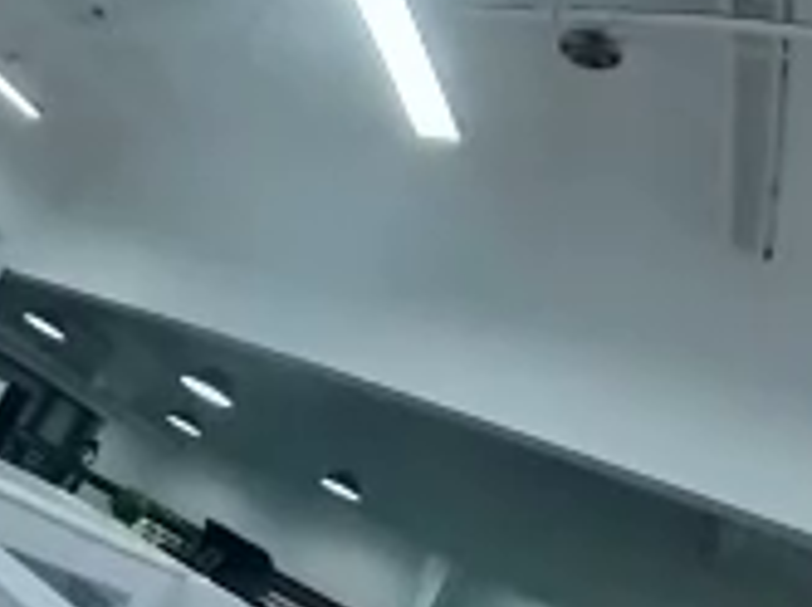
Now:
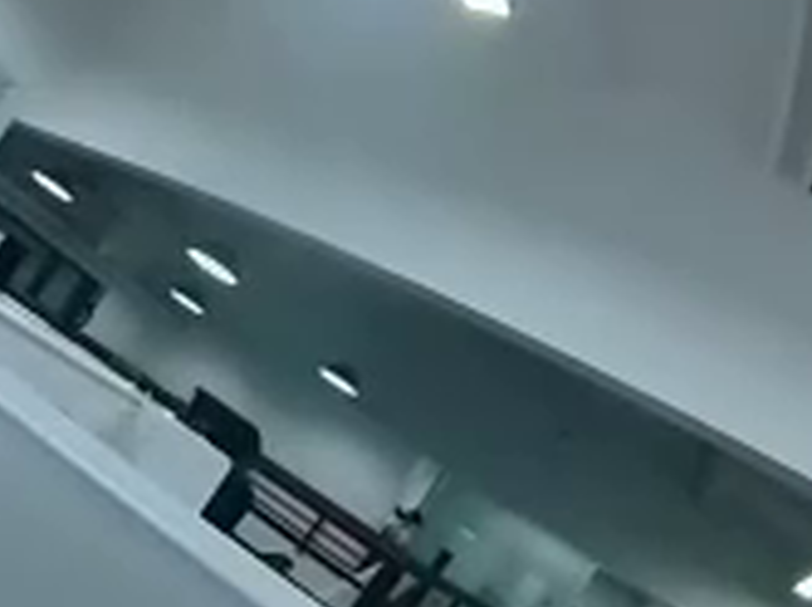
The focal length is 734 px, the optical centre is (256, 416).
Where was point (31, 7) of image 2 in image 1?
[13, 162]
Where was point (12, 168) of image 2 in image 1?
[6, 313]
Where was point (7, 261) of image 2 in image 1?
[11, 408]
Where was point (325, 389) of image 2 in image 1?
[328, 497]
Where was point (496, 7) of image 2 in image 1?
[446, 132]
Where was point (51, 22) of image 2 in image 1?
[32, 174]
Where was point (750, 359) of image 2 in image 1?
[731, 425]
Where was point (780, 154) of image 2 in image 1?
[731, 228]
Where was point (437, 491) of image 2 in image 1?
[451, 586]
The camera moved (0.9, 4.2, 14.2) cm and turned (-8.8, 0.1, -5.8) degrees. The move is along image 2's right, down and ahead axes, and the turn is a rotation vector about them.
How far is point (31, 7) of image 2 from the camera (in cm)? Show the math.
In image 1: (13, 162)
Lens distortion: too large to triangulate
Depth ≈ 521.0 cm
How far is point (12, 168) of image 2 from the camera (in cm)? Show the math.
In image 1: (6, 313)
Lens distortion: too large to triangulate
Depth ≈ 562.1 cm
